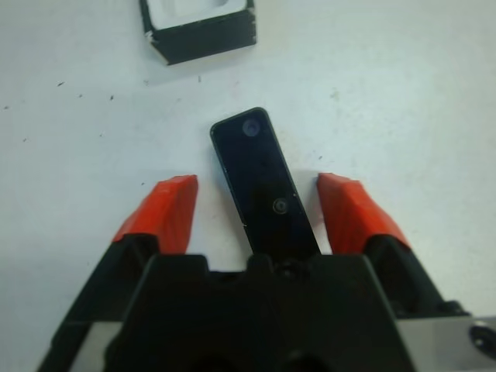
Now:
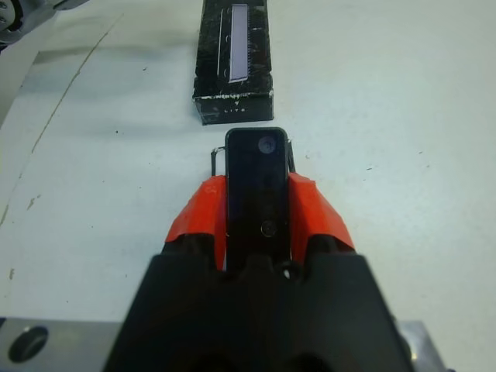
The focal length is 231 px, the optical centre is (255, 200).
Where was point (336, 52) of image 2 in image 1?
out of view
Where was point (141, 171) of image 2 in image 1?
out of view
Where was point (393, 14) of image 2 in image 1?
out of view
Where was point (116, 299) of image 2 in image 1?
[59, 59]
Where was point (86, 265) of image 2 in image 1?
[21, 37]
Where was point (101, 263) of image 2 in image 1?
[35, 31]
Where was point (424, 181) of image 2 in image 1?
out of view
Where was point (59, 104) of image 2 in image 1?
out of view
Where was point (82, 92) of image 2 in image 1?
out of view
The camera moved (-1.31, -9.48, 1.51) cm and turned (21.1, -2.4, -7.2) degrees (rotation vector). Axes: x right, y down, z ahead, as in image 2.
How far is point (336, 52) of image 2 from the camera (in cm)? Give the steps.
Same point in image 1: out of view, so can't triangulate
Depth ≈ 19.8 cm
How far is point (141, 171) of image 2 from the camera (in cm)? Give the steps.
Same point in image 1: out of view, so can't triangulate
Depth ≈ 16.3 cm
